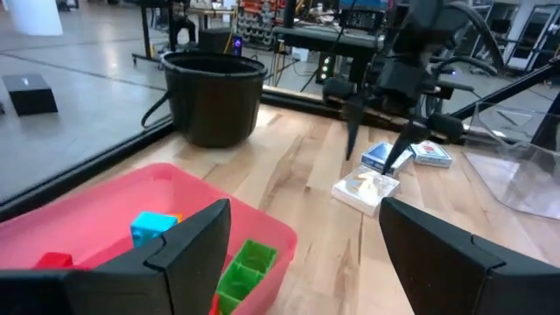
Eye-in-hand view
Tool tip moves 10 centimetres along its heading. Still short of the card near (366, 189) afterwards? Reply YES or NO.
YES
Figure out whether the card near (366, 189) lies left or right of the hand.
Right
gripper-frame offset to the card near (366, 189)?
Right by 10.7 centimetres, then down by 12.1 centimetres, then forward by 26.8 centimetres
